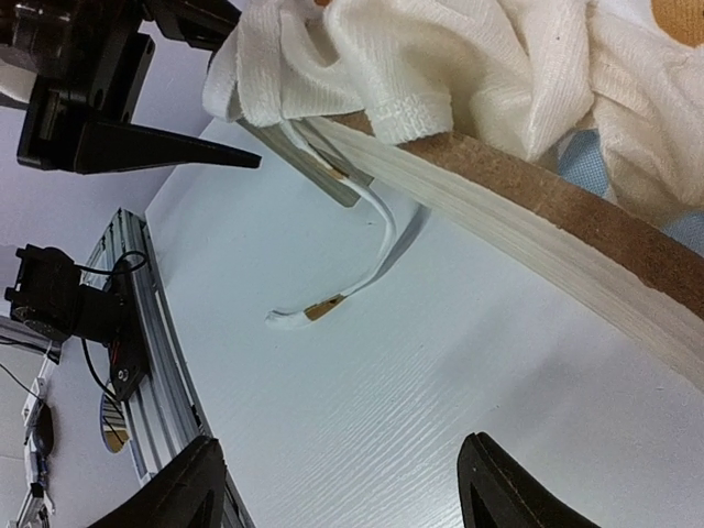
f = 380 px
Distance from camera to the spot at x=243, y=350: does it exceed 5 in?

Yes.

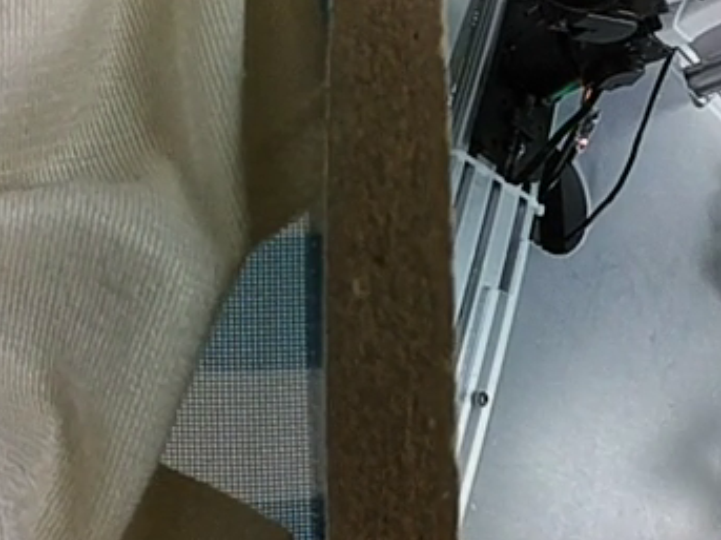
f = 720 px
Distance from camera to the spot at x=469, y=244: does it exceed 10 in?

Yes.

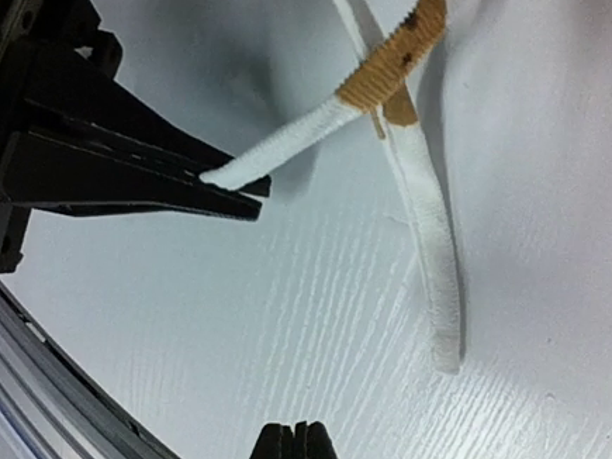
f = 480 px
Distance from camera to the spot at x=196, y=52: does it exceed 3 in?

Yes.

